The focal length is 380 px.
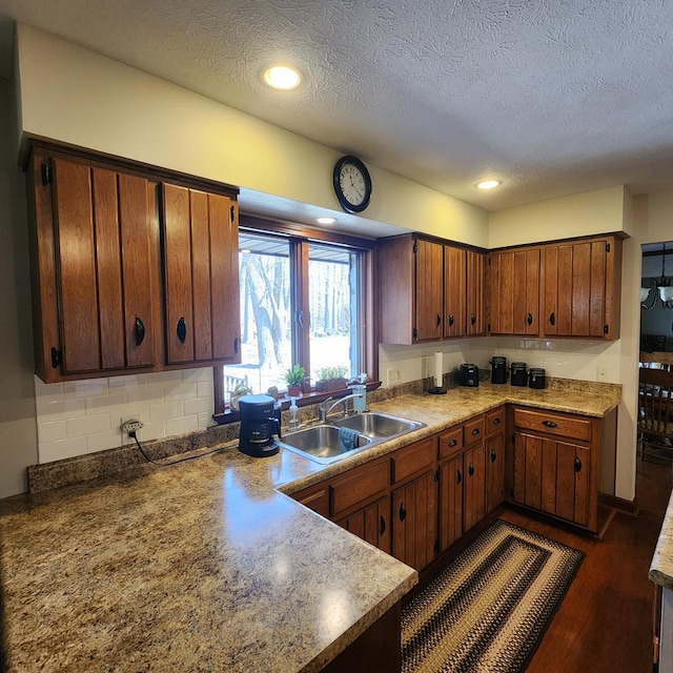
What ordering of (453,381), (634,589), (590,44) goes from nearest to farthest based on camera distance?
(590,44) < (634,589) < (453,381)

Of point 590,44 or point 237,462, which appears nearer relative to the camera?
point 590,44

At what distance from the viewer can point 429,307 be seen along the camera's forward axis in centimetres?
285

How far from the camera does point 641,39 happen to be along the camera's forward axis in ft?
4.19

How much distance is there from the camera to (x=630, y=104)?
5.54ft

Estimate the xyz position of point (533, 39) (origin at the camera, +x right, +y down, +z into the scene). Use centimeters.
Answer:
(66, -99, 128)

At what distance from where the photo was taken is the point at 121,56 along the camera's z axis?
136 centimetres

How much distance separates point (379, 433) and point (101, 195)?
200 cm

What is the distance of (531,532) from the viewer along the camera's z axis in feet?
9.07

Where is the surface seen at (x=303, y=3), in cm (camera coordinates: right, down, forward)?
(-10, -97, 111)

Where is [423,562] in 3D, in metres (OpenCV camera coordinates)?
(0.51, 1.34, 2.26)

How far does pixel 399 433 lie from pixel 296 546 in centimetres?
112

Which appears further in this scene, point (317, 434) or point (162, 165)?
point (317, 434)

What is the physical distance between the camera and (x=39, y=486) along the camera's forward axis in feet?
4.83

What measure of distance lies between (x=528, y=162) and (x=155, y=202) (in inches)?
84.1

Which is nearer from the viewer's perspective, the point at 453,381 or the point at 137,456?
the point at 137,456

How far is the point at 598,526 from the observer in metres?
2.81

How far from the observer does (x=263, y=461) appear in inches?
70.3

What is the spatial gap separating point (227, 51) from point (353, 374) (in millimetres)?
2109

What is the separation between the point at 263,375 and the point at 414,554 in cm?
137

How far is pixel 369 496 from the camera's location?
1.92m

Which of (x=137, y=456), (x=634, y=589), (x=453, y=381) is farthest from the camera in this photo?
(x=453, y=381)

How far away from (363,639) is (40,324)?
1.39 metres
